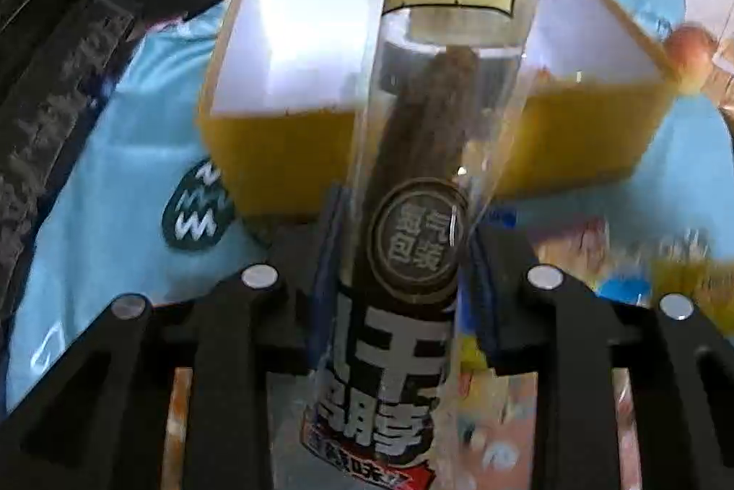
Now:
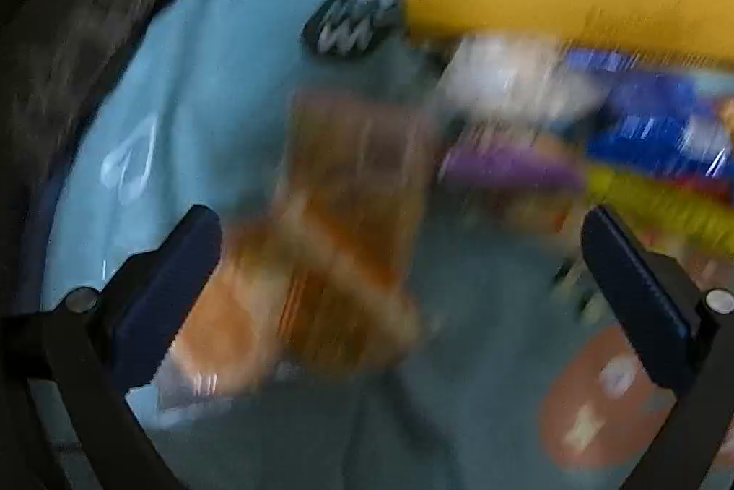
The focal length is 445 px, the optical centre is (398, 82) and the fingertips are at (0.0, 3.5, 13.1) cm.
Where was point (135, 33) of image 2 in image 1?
[27, 244]
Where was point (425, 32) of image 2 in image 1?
[259, 220]
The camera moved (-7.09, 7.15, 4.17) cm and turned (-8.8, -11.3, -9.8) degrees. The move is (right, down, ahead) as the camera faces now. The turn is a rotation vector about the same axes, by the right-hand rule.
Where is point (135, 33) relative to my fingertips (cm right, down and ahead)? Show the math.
Same point in image 1: (27, 244)
Lens distortion: too large to triangulate
Depth: about 26.1 cm
Right of the camera: about -17.7 cm
Down from the camera: about -3.3 cm
From the fingertips = (right, down, depth) - fingertips = (-17.7, -3.3, 26.1) - (0.0, 3.5, 13.1) = (-17.7, -6.8, 13.0) cm
Between the fingers? no
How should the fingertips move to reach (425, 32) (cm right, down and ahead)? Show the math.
Same point in image 1: (259, 220)
Lens distortion: too large to triangulate
Depth: about 29.3 cm
Right of the camera = (x - centre x) * depth / focal length = (425 - 398) * 29.3 / 445 = 1.8 cm
Down from the camera = (y - centre y) * depth / focal length = (32 - 82) * 29.3 / 445 = -3.3 cm
From the fingertips = (right, down, depth) - fingertips = (1.8, -3.3, 29.3) - (0.0, 3.5, 13.1) = (1.8, -6.8, 16.2) cm
Between the fingers? no
